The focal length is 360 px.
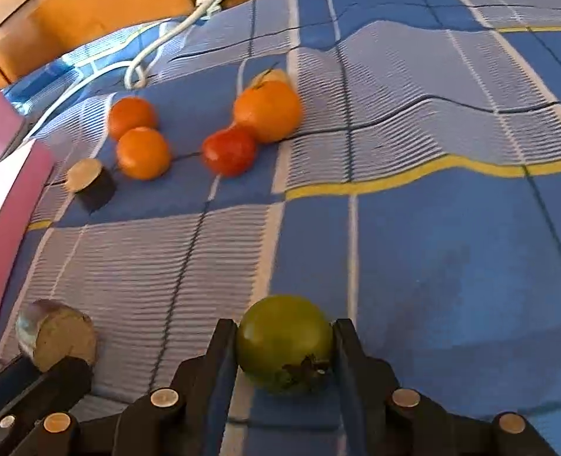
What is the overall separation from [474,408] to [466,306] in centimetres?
3.8

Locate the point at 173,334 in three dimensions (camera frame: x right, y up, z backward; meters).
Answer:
(-0.047, -0.047, -0.149)

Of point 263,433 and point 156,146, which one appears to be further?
point 156,146

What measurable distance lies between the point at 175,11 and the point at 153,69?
0.119 m

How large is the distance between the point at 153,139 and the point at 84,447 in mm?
189

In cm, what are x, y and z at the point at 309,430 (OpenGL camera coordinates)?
(1.0, -6.8, -10.8)

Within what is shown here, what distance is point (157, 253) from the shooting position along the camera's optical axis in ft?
0.604

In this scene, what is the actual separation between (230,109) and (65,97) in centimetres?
28.6

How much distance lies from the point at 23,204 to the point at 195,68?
7.65 inches

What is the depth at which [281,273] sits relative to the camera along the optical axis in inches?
6.06

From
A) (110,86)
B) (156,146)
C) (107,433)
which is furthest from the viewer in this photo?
(110,86)

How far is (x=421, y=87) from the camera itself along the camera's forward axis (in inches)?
7.64

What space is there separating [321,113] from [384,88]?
4.3 cm

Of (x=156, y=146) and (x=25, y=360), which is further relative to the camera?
(x=156, y=146)

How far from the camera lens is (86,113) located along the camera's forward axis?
1.013 ft

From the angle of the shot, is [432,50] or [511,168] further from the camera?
[432,50]

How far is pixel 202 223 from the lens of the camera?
0.188 m

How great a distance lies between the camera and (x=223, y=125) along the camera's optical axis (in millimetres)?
240

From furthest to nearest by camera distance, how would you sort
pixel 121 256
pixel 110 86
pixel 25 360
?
pixel 110 86
pixel 121 256
pixel 25 360

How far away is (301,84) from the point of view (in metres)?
0.242

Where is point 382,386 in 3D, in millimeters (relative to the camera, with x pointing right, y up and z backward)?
(26, -40, -83)

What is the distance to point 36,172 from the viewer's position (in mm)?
264

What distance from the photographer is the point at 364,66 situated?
0.751 feet
